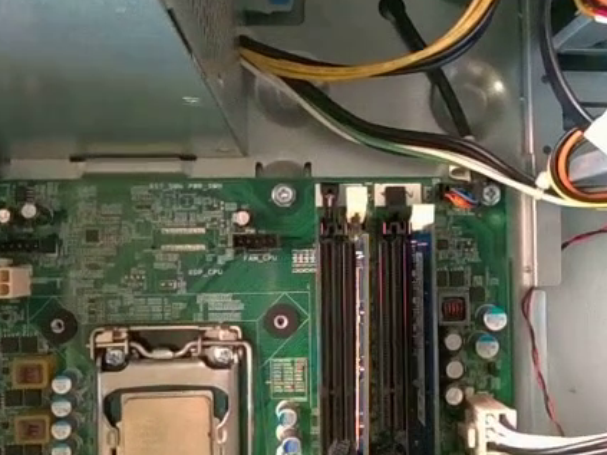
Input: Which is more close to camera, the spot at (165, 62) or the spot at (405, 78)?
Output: The spot at (165, 62) is closer to the camera.
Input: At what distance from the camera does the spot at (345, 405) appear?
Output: Looks like 0.18m.
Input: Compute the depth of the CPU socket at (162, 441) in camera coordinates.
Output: Around 0.19m.
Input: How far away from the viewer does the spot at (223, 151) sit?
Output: It's 0.20m away.
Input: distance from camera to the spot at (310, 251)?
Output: The spot at (310, 251) sits about 0.20m away.
